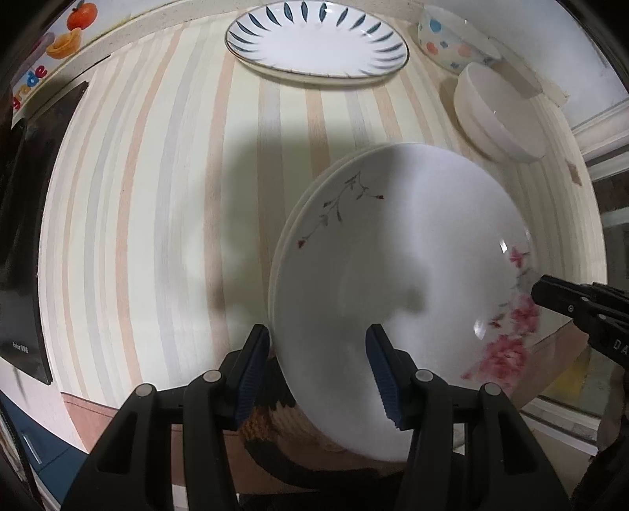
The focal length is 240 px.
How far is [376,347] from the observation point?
0.097m

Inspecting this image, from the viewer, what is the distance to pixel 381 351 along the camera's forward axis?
0.092m

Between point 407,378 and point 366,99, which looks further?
point 366,99

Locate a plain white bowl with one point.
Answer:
(499, 114)

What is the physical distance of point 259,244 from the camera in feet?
0.512

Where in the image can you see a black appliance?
(23, 235)

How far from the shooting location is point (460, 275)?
0.161 m

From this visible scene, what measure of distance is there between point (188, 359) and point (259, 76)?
24.0cm

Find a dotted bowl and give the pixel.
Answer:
(448,39)

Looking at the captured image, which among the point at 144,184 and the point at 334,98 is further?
the point at 334,98

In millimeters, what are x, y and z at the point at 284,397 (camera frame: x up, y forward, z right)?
(-86, 145, -23)

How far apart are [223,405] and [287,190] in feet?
0.448

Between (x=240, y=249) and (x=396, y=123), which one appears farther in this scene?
(x=396, y=123)

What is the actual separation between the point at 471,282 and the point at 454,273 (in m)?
0.017

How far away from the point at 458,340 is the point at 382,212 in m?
0.113

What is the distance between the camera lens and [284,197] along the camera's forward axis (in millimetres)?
160

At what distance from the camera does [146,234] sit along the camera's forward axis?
0.480 feet

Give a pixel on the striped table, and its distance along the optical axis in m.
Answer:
(157,196), 0.149 m

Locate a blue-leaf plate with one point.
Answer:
[314,37]

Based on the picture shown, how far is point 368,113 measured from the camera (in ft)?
0.571

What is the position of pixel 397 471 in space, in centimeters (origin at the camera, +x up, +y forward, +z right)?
(-16.7, 14.1, 6.5)

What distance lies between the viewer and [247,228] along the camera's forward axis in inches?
6.14
